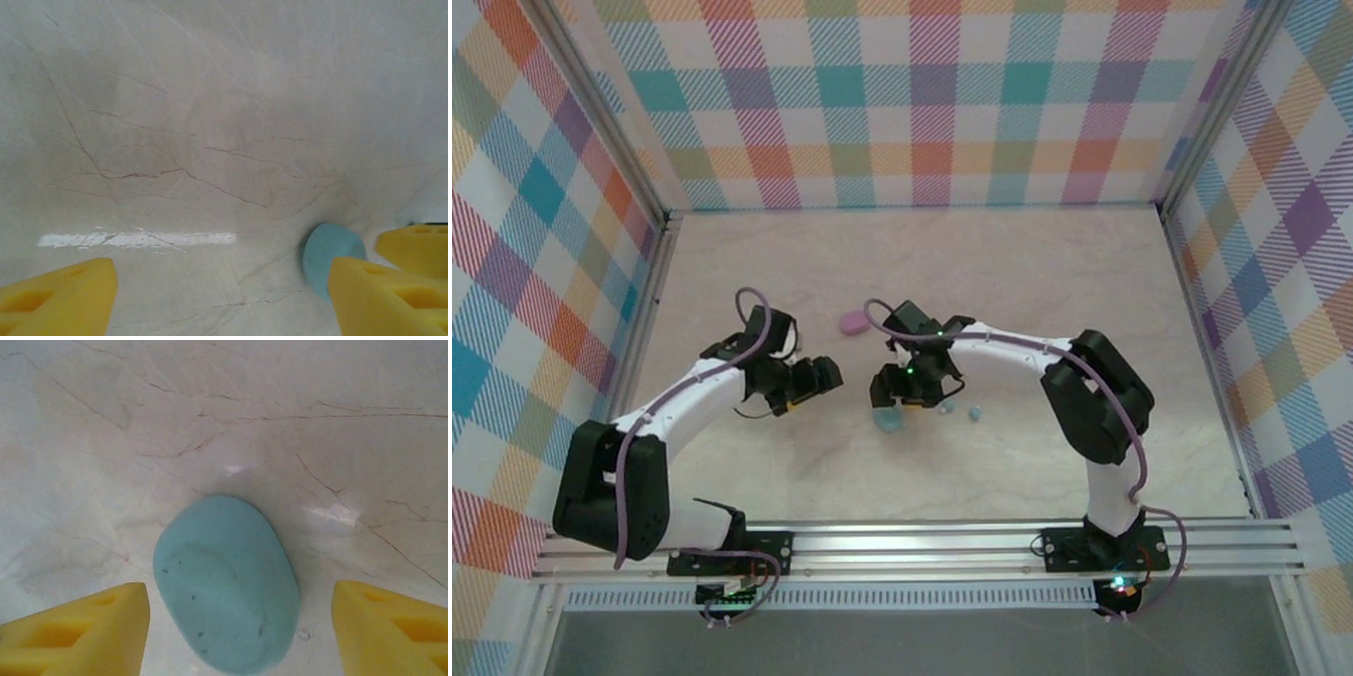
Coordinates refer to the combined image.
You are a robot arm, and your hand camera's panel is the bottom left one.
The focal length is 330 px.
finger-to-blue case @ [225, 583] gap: 0.2 inches
